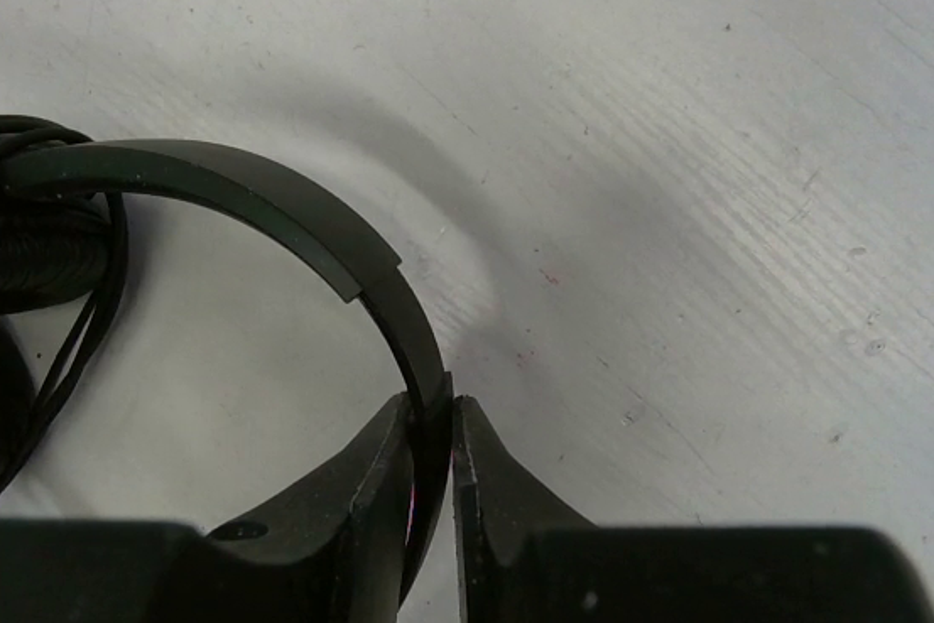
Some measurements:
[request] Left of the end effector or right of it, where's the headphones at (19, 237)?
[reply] The answer is left.
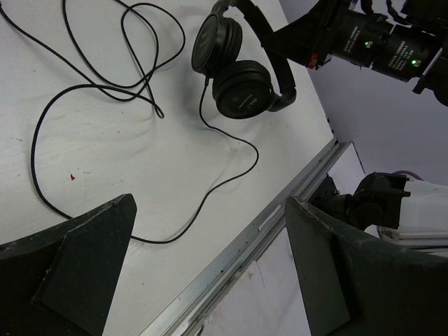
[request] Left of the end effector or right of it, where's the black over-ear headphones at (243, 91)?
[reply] The answer is right.
